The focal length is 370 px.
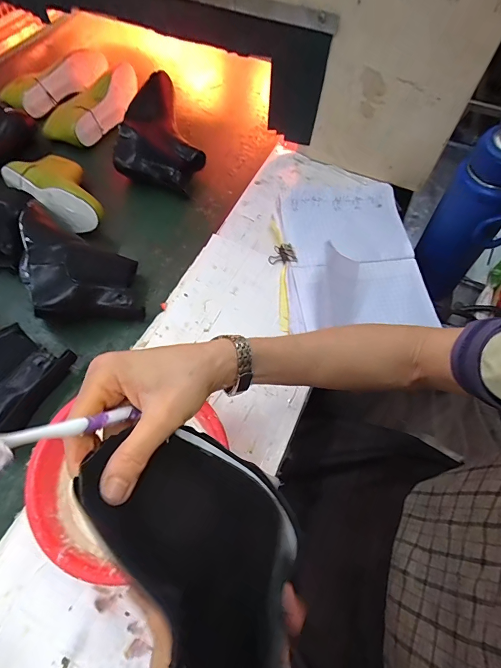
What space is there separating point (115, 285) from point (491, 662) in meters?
0.539

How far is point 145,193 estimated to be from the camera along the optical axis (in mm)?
680

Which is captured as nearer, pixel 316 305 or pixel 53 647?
pixel 53 647

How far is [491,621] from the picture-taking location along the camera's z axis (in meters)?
0.196

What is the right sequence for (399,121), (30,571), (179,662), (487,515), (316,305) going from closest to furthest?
1. (179,662)
2. (487,515)
3. (30,571)
4. (316,305)
5. (399,121)

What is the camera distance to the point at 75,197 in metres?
0.596

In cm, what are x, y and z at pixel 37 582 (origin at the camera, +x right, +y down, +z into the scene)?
(-21.7, 25.4, 37.7)

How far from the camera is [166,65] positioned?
0.965 m

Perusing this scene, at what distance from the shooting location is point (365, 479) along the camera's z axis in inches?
18.65

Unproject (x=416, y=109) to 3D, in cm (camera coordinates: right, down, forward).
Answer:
(26.5, -35.8, 58.9)

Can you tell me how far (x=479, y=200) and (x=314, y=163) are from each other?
0.331 meters

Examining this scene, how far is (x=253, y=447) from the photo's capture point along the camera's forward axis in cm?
45.9

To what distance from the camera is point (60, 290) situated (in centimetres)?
51.1

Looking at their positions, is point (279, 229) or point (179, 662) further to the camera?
point (279, 229)

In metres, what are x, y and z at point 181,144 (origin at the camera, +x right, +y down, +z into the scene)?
(-0.132, -0.360, 0.701)

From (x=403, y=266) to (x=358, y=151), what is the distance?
0.251 m

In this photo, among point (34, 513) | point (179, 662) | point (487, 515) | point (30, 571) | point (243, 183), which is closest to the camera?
point (179, 662)

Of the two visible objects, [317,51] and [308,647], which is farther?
[317,51]

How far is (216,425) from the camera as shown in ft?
1.301

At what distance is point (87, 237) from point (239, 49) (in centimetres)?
40.9

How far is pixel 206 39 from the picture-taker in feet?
2.056

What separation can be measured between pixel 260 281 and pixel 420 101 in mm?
378

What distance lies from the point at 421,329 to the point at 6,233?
2.013ft
